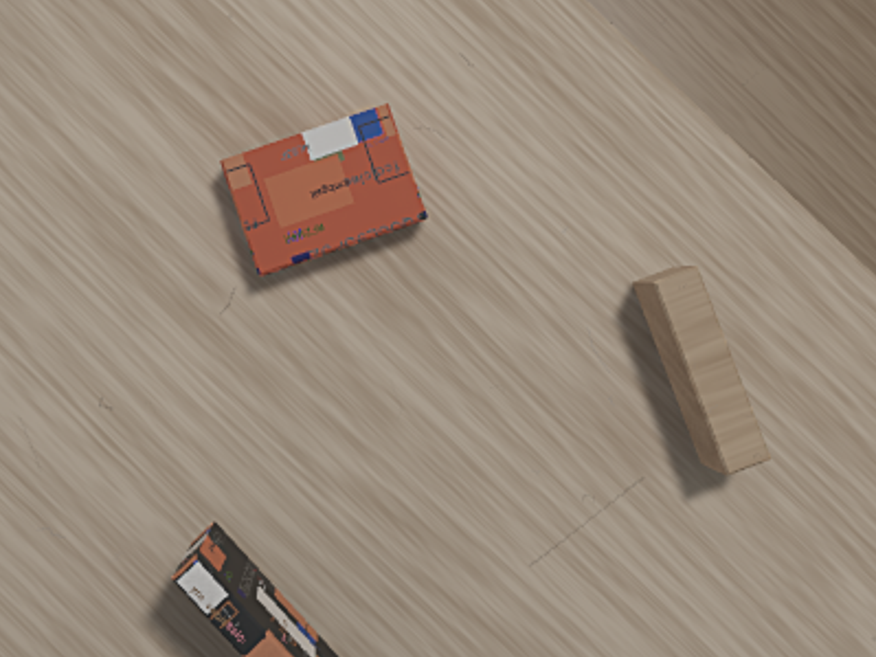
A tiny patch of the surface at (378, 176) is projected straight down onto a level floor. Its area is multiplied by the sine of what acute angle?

approximately 90 degrees

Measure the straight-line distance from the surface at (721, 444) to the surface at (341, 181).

approximately 14 centimeters

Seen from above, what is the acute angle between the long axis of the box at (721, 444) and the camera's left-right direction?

approximately 70 degrees

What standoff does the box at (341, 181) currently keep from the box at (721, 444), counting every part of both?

approximately 7 centimeters

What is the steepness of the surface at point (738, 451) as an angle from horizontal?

approximately 0 degrees

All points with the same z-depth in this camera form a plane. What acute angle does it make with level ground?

approximately 5 degrees

